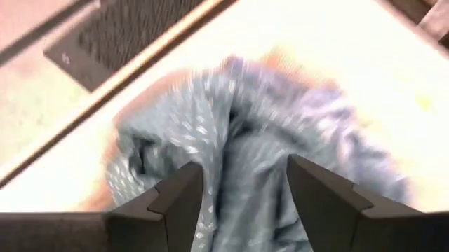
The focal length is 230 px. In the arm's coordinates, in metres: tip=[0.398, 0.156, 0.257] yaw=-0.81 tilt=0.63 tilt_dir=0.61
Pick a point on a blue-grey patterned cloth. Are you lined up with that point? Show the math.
Blue-grey patterned cloth: at (259, 120)
Spot straight below the gripper: (215, 183)
Offset right in the picture ≈ 0.053 m
Offset up in the picture ≈ 0.081 m
Picture right, in the arm's axes = (cos(yaw), sin(yaw)) = (cos(-0.81), sin(-0.81)) = (0.689, -0.724)
Picture up, in the arm's axes = (-sin(yaw), cos(yaw)) = (0.724, 0.689)
Move = offset right * picture right + offset up * picture up = 0.053 * (0.689, -0.724) + 0.081 * (0.724, 0.689) = (0.095, 0.017) m
Goal = tip + move = (0.398, 0.156) + (0.095, 0.017) = (0.493, 0.173) m
Length of the move = sqrt(0.095^2 + 0.017^2) = 0.097 m
Lined up (within 0.02 m)? 0.097 >= 0.02, so no
